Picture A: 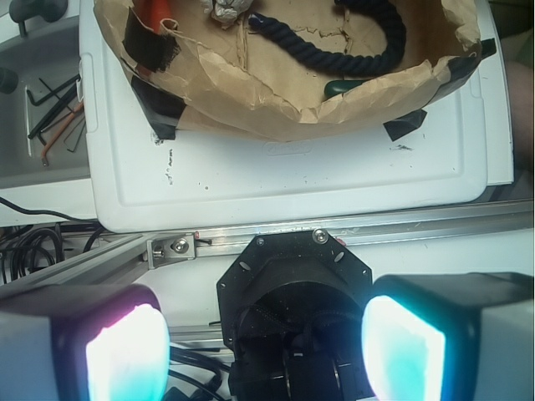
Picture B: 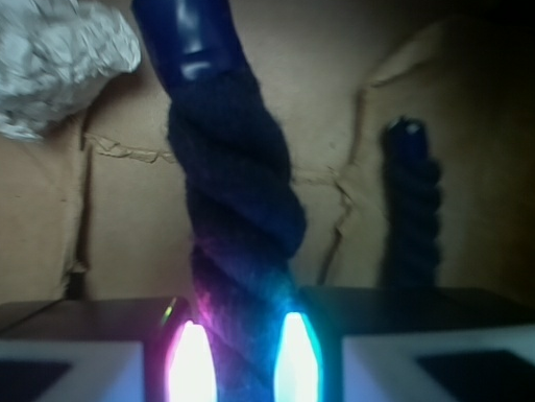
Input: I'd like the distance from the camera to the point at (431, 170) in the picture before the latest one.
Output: 11.3in
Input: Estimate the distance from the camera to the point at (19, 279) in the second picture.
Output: 4.3in
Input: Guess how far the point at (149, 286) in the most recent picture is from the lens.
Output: 4.6in
